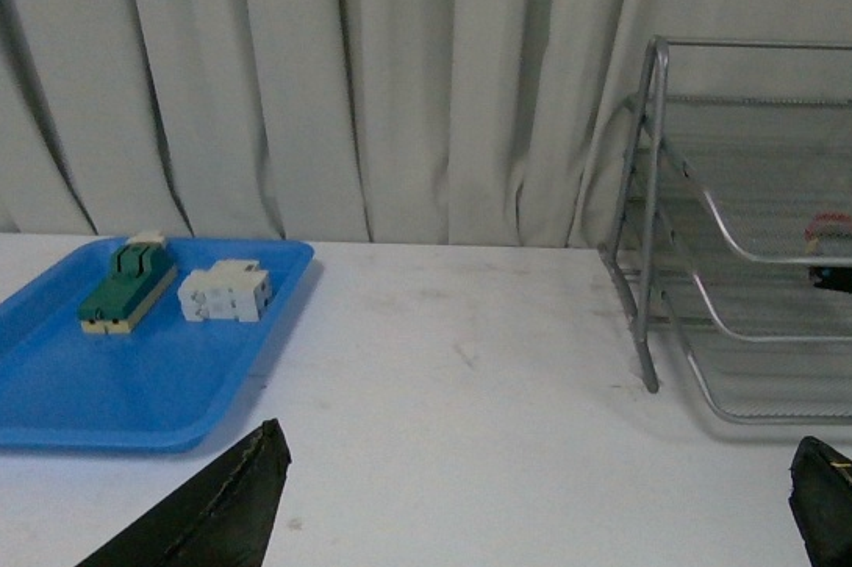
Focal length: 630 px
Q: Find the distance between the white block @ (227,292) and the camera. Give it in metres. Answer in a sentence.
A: The white block @ (227,292) appears at a camera distance of 0.601 m.
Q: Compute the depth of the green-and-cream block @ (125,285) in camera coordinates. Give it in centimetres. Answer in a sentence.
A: Seen from the camera, the green-and-cream block @ (125,285) lies at a depth of 61.6 cm.
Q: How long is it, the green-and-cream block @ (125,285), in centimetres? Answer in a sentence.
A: The physical length of the green-and-cream block @ (125,285) comes to roughly 12.1 cm.
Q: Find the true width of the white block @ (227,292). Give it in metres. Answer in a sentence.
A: The white block @ (227,292) has a width of 0.087 m.
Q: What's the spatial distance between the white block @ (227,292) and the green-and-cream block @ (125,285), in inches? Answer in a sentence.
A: The distance of the white block @ (227,292) from the green-and-cream block @ (125,285) is about 4.3 in.
